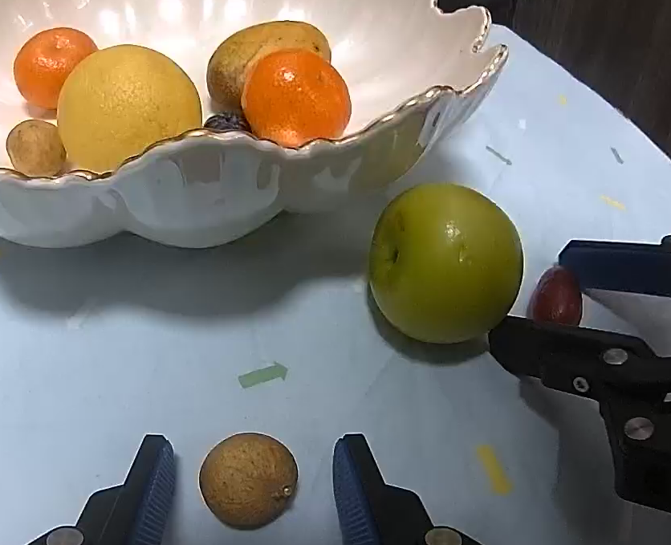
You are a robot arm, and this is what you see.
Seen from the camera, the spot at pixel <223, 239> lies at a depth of 145 millimetres.
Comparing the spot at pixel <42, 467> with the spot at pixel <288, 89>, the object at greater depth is the spot at pixel <288, 89>.
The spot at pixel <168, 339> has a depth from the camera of 143 millimetres.
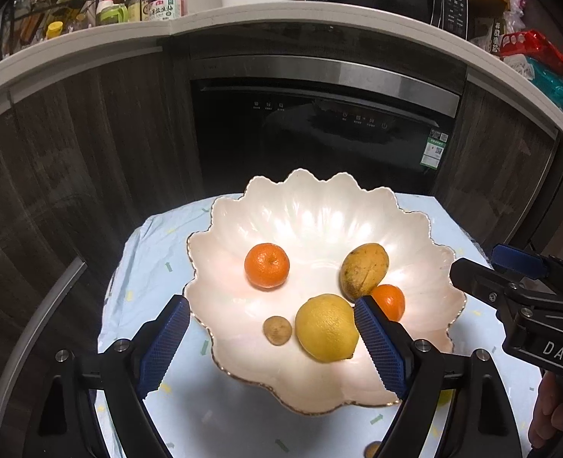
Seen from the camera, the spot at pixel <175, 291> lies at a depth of 240 millimetres.
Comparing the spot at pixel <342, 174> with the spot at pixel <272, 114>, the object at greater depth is the spot at pixel <272, 114>.
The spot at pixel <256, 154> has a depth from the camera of 545 millimetres.
